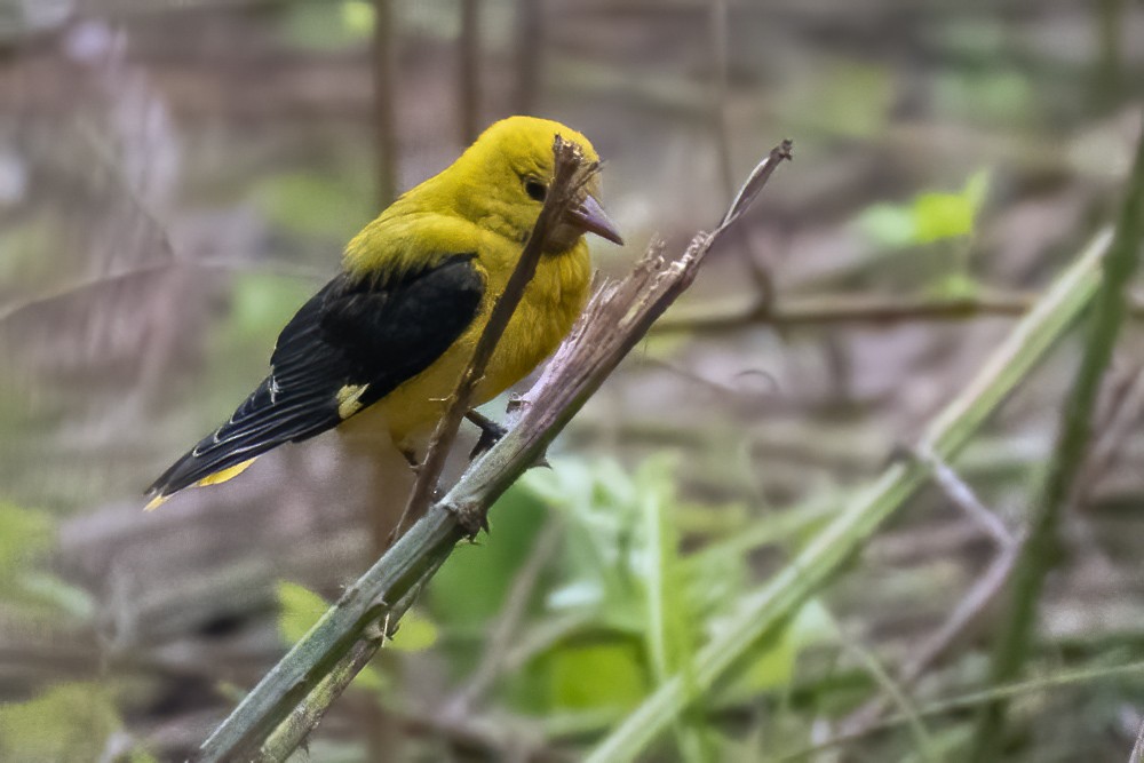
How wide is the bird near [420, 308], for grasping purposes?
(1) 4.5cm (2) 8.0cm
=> 2
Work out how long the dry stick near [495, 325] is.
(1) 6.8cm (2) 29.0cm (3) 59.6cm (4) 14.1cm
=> 4
